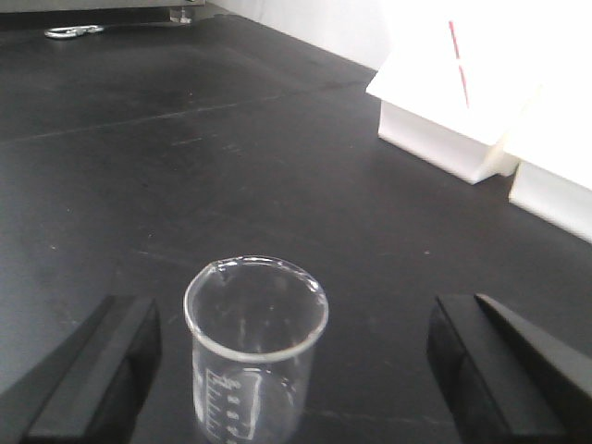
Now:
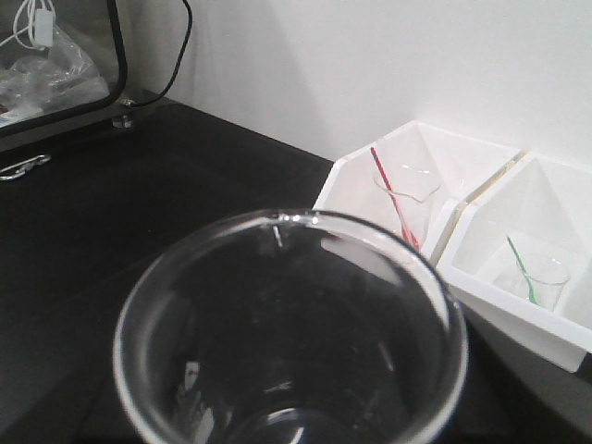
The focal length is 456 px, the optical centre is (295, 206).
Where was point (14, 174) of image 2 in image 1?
[64, 33]
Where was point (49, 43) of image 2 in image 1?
out of view
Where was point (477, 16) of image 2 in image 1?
out of view
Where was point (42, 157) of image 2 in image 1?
[94, 27]
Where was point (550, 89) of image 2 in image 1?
out of view
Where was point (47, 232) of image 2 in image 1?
[87, 78]
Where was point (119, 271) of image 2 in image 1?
[153, 116]
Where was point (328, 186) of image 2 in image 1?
[393, 59]
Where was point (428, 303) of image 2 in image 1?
on the gripper
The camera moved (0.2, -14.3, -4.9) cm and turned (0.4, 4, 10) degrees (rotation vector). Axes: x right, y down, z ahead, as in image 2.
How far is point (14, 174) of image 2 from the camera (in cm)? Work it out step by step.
In image 1: (64, 33)
Lens distortion: small
Corrected for the turn = (64, 33) rotated by (-0.4, -4, -10) degrees = (-5, 77)
Disparity in y = 77 - 174 = -97 px
Pixels from centre = 77 - 206 = -129 px
Depth = (focal length × move down - pixels from centre × move ahead) / disparity = (456 × (-14.3) - (-129) × (-4.9)) / (-97) = (-6520.8 - 632.1) / (-97) = -7152.9 / (-97) = 73.7 cm
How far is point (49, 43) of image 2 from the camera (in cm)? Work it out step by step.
In image 1: out of view, so can't triangulate
Depth by eye ≈ 77.3 cm
